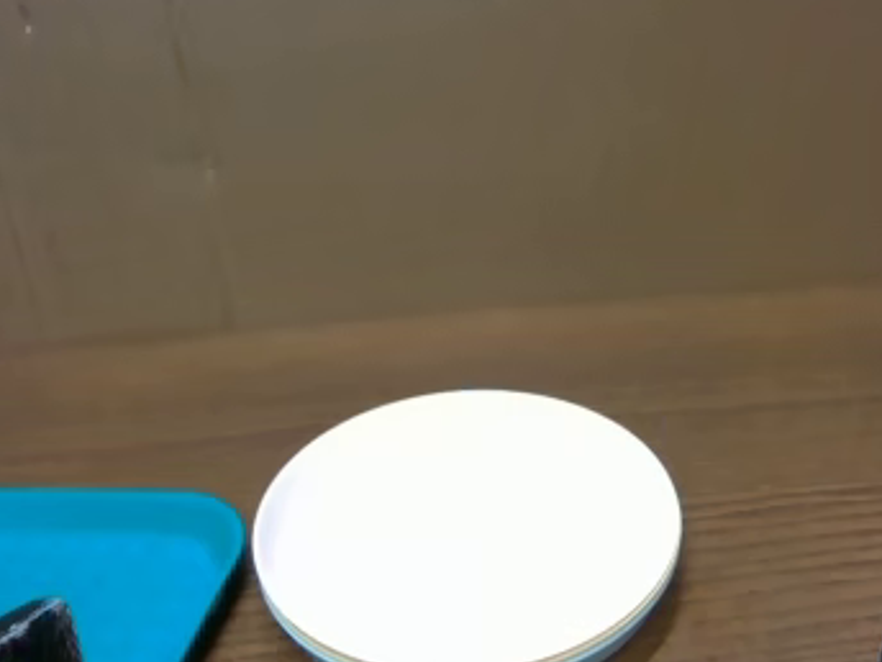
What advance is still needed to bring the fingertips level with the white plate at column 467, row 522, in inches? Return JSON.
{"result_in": 9.7}
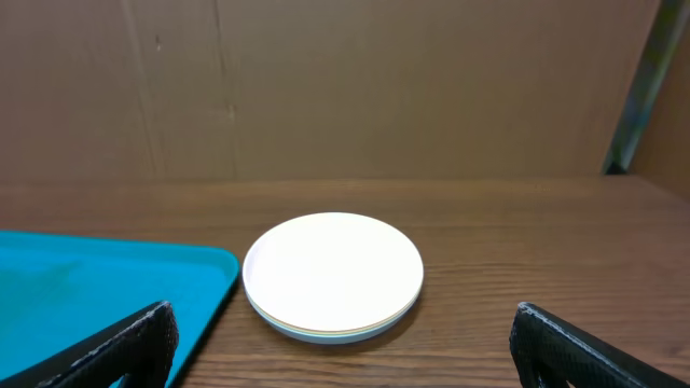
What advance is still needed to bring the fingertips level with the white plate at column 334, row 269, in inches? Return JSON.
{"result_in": 9.6}
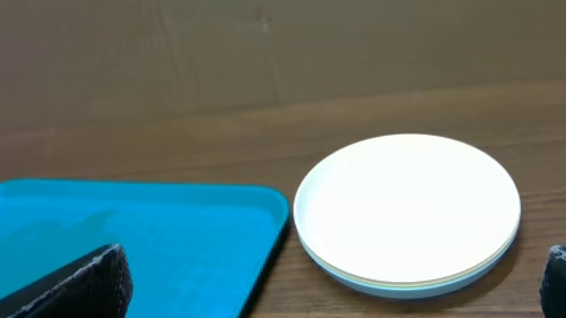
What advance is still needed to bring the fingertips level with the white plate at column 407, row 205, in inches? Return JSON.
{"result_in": 9.5}
